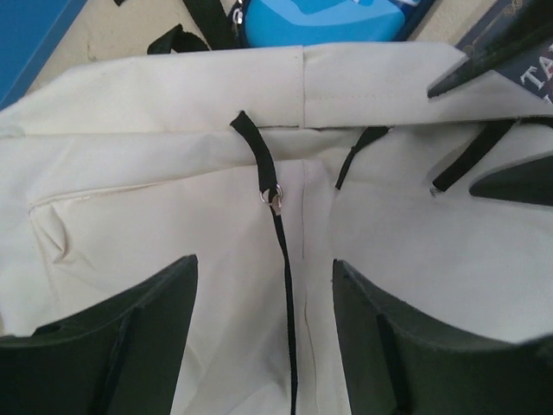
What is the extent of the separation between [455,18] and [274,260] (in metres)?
0.209

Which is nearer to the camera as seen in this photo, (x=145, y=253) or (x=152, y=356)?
(x=152, y=356)

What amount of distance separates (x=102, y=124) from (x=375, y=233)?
0.582 ft

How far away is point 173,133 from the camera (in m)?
0.201

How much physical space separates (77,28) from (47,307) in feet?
0.691

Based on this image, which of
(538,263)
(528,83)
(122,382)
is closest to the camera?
(122,382)

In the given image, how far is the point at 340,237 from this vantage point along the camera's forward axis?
20.9cm

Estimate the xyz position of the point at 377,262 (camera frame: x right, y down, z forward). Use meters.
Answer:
(0.058, 0.032, 0.205)

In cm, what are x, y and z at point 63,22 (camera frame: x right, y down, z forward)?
(-16.8, -14.5, 25.6)

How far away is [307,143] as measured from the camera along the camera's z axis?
0.200 m

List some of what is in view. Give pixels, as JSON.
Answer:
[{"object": "metal ring", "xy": [275, 199]}]

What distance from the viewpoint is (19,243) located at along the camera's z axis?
0.208 m

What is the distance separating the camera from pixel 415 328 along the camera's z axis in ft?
0.249

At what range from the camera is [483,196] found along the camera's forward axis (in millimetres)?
124

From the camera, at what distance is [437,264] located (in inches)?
7.82

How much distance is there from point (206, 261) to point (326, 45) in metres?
0.144

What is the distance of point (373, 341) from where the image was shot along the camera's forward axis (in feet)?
0.273

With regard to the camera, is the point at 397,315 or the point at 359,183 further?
the point at 359,183
